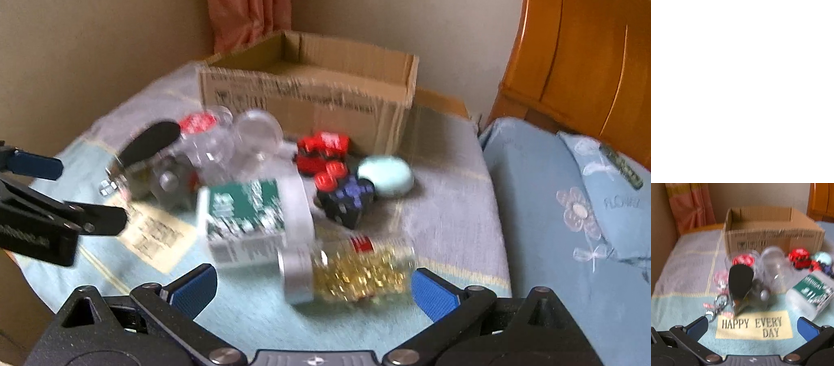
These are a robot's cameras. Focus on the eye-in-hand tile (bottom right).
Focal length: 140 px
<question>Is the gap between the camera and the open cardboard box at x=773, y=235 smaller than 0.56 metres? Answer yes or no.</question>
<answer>Yes</answer>
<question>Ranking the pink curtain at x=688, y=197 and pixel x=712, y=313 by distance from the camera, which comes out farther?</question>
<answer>pink curtain at x=688, y=197</answer>
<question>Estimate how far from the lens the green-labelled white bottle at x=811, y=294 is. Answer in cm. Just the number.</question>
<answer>19.5</answer>
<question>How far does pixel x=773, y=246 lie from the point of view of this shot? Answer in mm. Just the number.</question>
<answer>286</answer>
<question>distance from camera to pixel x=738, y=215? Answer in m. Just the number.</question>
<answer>0.492</answer>
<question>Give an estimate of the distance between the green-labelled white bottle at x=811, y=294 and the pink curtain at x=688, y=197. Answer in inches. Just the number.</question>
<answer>28.4</answer>
